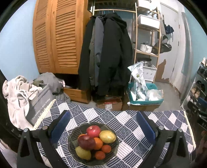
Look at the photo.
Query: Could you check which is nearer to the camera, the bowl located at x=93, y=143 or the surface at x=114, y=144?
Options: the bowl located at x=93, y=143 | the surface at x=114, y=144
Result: the bowl located at x=93, y=143
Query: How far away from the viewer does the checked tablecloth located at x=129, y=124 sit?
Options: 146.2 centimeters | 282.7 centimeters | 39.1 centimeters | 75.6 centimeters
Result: 39.1 centimeters
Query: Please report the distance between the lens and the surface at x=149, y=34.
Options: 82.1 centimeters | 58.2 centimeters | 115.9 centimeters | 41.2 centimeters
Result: 82.1 centimeters
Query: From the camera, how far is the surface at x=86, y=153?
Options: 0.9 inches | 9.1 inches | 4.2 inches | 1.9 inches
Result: 9.1 inches
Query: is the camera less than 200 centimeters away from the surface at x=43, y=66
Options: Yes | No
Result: Yes
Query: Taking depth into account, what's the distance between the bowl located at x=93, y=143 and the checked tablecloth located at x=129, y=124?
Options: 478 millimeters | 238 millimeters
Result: 238 millimeters
